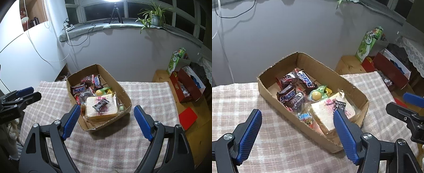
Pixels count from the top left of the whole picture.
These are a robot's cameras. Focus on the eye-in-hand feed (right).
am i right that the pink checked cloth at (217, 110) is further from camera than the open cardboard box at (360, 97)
no

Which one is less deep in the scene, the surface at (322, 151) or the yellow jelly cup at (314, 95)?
the surface at (322, 151)

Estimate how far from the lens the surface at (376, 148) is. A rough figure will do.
3 inches

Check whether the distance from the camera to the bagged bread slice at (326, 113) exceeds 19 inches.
no

